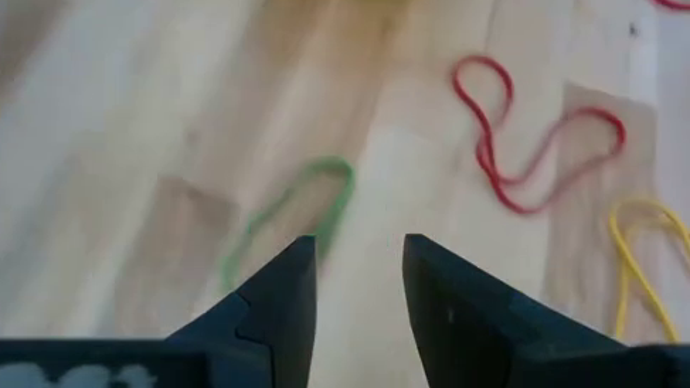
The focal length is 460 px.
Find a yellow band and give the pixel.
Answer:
[666, 264]

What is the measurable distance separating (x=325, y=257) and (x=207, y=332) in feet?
0.432

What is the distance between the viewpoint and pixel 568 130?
0.228 m

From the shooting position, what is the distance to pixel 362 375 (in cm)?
17.7

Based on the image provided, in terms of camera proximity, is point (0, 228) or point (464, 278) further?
point (0, 228)

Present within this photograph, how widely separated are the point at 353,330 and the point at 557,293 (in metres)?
0.086

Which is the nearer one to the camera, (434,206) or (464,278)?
(464,278)

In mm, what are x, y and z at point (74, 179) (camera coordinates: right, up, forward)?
(-121, 7, 198)

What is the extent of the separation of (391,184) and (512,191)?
55mm

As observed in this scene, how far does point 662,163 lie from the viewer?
0.224m

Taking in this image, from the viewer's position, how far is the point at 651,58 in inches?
9.87

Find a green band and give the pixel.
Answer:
[289,217]

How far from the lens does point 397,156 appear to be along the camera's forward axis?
0.707 feet

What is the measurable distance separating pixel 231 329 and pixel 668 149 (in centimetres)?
24.2

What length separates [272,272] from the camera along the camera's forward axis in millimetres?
84

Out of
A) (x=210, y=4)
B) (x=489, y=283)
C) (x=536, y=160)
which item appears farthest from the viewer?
(x=210, y=4)

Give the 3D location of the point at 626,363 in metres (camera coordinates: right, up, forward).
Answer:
(0.025, -0.015, 0.043)

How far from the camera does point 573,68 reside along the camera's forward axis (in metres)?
0.244

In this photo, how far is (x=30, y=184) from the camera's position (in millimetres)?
195
